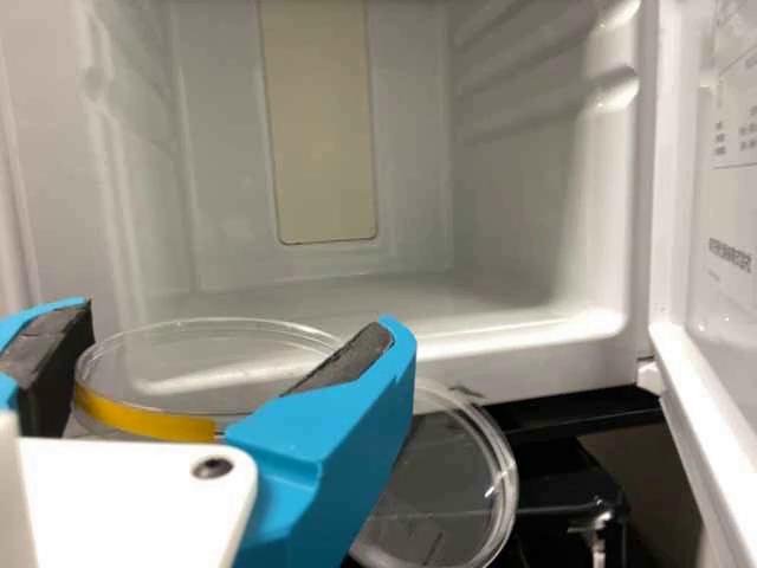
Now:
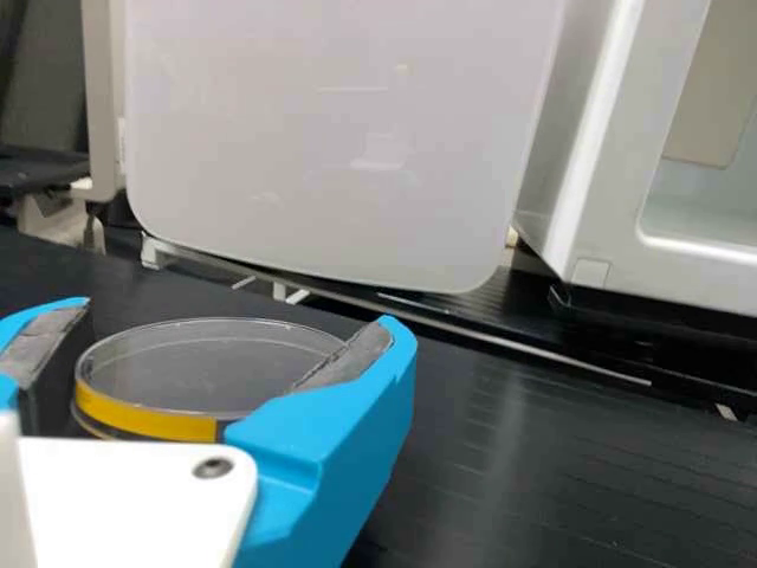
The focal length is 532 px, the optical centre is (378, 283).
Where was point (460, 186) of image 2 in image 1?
out of view
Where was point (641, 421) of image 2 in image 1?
out of view
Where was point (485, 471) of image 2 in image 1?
out of view
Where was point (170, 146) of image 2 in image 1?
out of view
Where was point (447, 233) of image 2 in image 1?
out of view
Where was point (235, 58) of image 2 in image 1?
out of view
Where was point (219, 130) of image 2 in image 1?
out of view
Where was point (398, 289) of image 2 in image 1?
out of view
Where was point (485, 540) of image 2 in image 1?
out of view
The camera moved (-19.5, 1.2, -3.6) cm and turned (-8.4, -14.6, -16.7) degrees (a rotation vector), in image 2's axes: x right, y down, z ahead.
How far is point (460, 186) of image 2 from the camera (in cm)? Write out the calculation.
Match in image 1: out of view, so can't triangulate
Depth by eye ≈ 34.2 cm
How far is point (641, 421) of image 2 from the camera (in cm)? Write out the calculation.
Match in image 1: out of view, so can't triangulate
Depth by eye ≈ 25.4 cm
